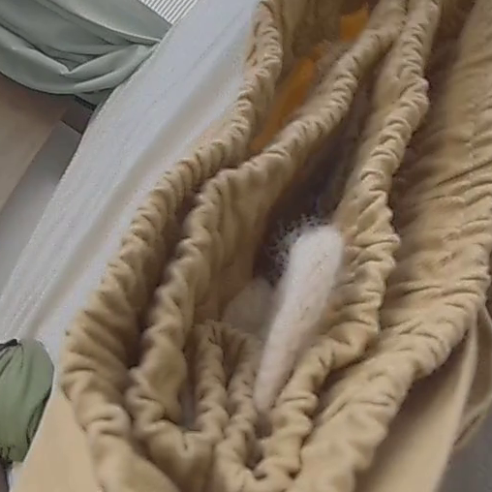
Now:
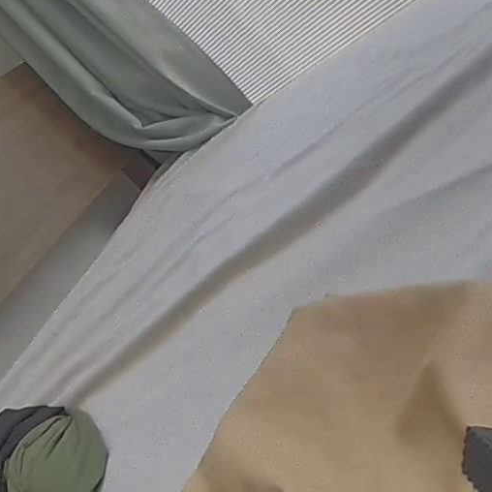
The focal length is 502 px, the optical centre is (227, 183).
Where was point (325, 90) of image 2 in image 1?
out of view
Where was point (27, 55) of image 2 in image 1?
out of view
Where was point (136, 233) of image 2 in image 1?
[79, 174]
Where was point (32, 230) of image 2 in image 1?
out of view
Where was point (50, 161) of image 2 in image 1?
out of view
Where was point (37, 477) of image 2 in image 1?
out of view
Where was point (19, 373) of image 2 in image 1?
out of view
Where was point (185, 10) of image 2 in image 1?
out of view
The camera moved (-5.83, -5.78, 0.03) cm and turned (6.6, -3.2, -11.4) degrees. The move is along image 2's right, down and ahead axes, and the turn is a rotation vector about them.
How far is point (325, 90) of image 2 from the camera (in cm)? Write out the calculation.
In image 1: out of view, so can't triangulate
Estimated depth ≈ 83.7 cm
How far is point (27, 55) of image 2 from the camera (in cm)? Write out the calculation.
In image 1: out of view, so can't triangulate
Estimated depth ≈ 121.4 cm
